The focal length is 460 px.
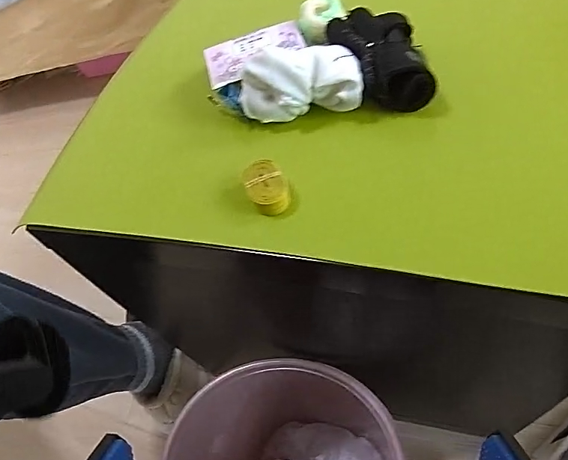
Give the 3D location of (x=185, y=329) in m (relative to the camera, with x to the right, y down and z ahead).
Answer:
(-0.095, 0.093, 0.428)

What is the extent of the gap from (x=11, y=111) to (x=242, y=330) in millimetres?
1338

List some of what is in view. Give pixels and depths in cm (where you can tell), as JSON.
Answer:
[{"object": "pale green roll", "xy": [321, 10], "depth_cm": 28.7}, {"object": "small yellow roll", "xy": [267, 188], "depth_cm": 23.6}, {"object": "lime-green table", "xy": [491, 190], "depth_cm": 21.8}, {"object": "pink paper packet", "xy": [244, 51]}]

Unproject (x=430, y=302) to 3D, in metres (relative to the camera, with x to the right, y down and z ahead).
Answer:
(0.074, 0.035, 0.222)

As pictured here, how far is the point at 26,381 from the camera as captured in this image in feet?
0.43

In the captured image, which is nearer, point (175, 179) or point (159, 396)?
point (175, 179)

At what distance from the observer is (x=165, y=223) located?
25.9cm

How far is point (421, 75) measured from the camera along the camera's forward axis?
23.8 cm

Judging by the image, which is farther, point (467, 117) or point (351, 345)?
point (351, 345)

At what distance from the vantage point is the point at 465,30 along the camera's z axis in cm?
29.9

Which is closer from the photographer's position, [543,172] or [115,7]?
[543,172]

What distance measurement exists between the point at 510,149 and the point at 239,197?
0.498 feet

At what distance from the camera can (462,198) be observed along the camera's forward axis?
0.22 meters

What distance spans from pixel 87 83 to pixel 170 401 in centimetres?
100.6

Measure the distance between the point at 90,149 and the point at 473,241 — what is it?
10.70 inches

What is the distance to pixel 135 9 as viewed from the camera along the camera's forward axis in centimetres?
82.3

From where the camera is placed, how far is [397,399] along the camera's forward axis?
1.407ft

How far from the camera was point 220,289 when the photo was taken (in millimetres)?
297
